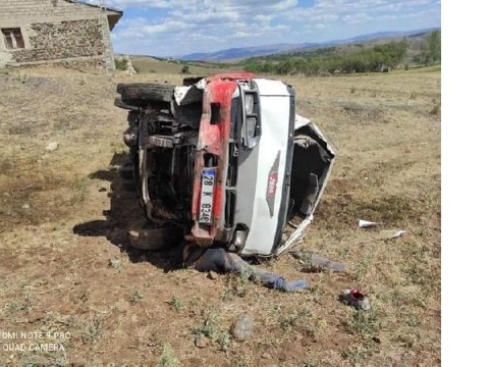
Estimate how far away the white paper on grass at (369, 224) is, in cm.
527.0
